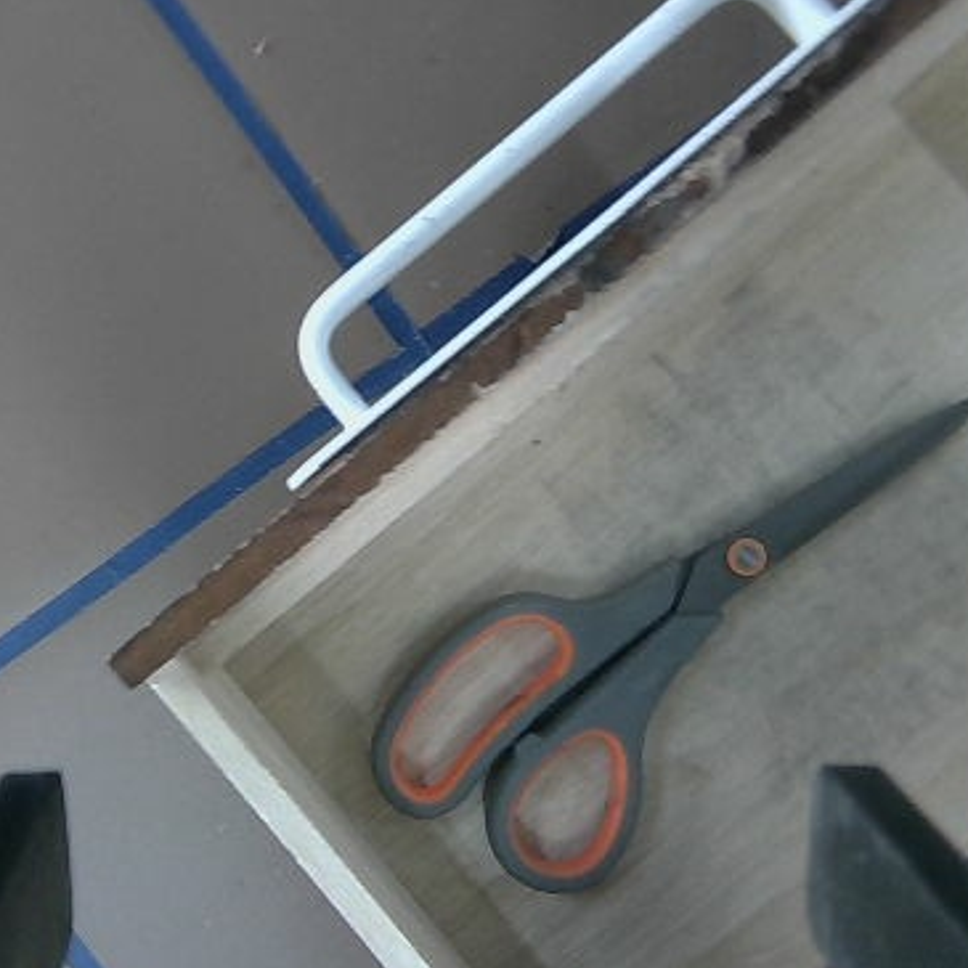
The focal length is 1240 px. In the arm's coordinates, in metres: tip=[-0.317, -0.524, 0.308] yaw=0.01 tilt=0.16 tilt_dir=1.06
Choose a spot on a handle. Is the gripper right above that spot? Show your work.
Handle: pixel (560, 799)
Going straight down, the gripper lands at: (354, 569)
Gap right in the picture ≈ 0.057 m
Gap up in the picture ≈ -0.066 m
Picture right, in the arm's axes = (cos(yaw), sin(yaw)) = (cos(0.01), sin(0.01)) = (1.000, 0.010)
Picture up, in the arm's axes = (-sin(yaw), cos(yaw)) = (-0.010, 1.000)
Move = gap right · picture right + gap up · picture up = 0.057 · (1.000, 0.010) + (-0.066) · (-0.010, 1.000) = (0.058, -0.065) m
Goal = tip + move = (-0.317, -0.524) + (0.058, -0.065) = (-0.259, -0.589) m
Length of the move = √(0.058² + (-0.065)²) = 0.087 m
Lined up (within 0.02 m)? 0.087 ≥ 0.02, so no
